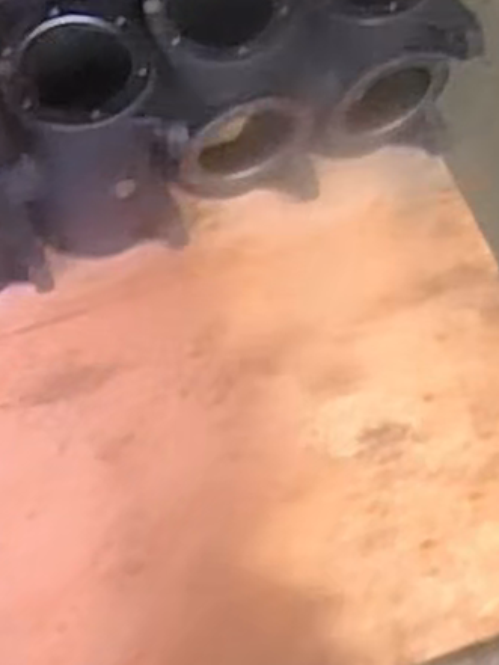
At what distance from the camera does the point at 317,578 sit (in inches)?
51.00

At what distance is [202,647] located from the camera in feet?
4.144

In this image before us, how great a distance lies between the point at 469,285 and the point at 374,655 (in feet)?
1.536

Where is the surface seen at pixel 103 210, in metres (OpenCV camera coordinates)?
(-0.173, -0.145, 1.405)

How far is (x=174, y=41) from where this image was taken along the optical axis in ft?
4.099

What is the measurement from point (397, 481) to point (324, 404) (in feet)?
0.389

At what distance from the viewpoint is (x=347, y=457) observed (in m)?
1.346

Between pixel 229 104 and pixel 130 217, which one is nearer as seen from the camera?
pixel 229 104

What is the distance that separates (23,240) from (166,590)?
437mm

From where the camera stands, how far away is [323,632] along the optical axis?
1.269m

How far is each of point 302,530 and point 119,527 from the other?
199mm

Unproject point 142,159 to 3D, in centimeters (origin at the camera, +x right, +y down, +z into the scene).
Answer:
(-12.5, -20.2, 137.9)

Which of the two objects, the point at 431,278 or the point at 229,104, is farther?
the point at 431,278

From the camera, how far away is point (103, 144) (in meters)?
1.354

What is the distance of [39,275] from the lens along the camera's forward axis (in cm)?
142.8

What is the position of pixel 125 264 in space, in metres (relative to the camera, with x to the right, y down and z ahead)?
(-0.150, -0.083, 1.445)

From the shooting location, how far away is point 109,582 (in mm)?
1284

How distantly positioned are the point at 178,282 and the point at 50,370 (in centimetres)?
18.6

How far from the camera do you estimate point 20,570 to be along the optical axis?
1.276 metres

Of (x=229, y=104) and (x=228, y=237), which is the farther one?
(x=228, y=237)

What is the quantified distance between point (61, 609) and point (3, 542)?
97mm
